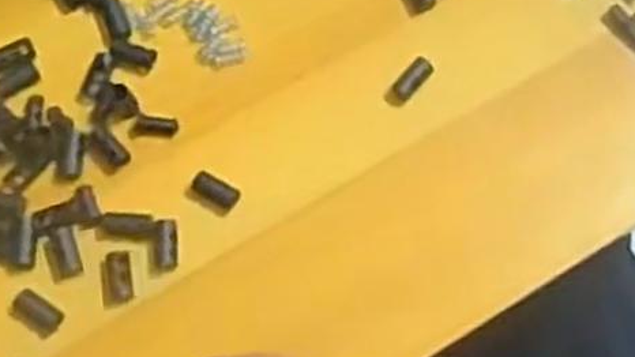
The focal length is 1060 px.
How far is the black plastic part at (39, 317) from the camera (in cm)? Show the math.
Endpoints: (13, 297), (58, 330)
True span ≈ 2.1 cm
Span in the image = √((58 - 13)² + (330 - 297)²) = 56 px
Distance from the camera = focal length · true span / span in the image = 1060 · 2.1 / 56 = 39.8 cm
